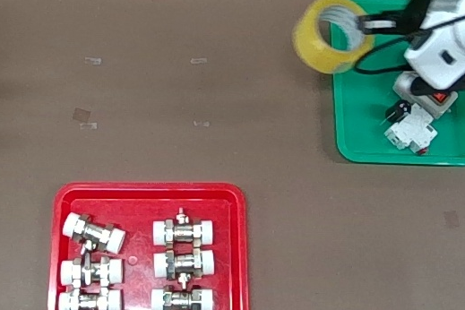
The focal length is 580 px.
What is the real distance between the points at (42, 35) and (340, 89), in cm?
59.1
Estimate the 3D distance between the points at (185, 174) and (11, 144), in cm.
33.2
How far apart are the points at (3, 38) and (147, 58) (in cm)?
29.2
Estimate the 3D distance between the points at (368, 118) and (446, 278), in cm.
30.8
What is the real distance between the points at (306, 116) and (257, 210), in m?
0.205
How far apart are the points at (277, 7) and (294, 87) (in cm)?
17.5
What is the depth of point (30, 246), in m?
1.033
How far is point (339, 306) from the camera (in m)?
0.999
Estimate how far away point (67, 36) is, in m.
1.167
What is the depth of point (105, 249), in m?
0.995
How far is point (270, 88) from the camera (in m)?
1.133
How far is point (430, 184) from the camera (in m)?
1.068
